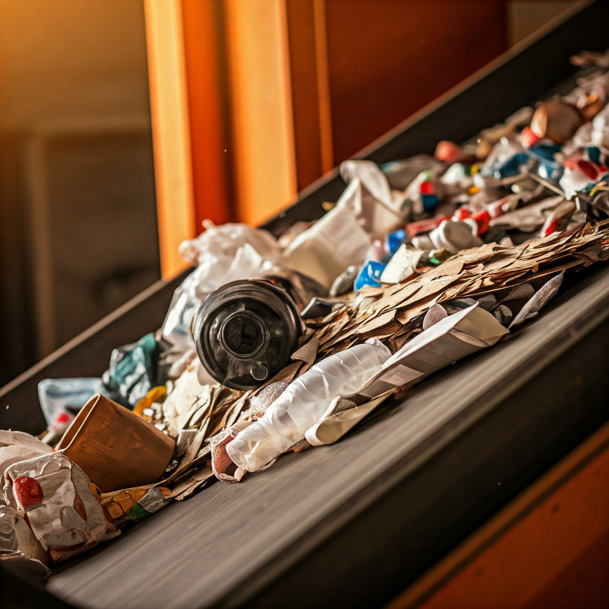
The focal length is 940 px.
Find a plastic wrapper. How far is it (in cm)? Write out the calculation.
Position in the image: (304, 404)
Endpoints: (233, 462), (380, 342)
Apparent span = sqrt((380 - 233)^2 + (462 - 342)^2) = 190 px
True span: about 16.8 cm
Depth = focal length * true span / apparent span = 940 * 16.8 / 190 = 83.1 cm
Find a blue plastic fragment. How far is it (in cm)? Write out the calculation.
Position in the image: (132, 371)
Endpoints: (115, 401), (153, 334)
Apparent span = sqrt((153 - 115)^2 + (401 - 334)^2) = 77 px
True span: about 9.3 cm
Depth = focal length * true span / apparent span = 940 * 9.3 / 77 = 113.5 cm
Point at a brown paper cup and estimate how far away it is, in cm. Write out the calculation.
Position in the image: (115, 445)
Endpoints: (69, 426), (164, 468)
Apparent span = sqrt((164 - 69)^2 + (468 - 426)^2) = 104 px
True span: about 9.9 cm
Depth = focal length * true span / apparent span = 940 * 9.9 / 104 = 89.5 cm
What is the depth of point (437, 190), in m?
1.29
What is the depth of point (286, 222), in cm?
141.8
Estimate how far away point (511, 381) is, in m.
0.73
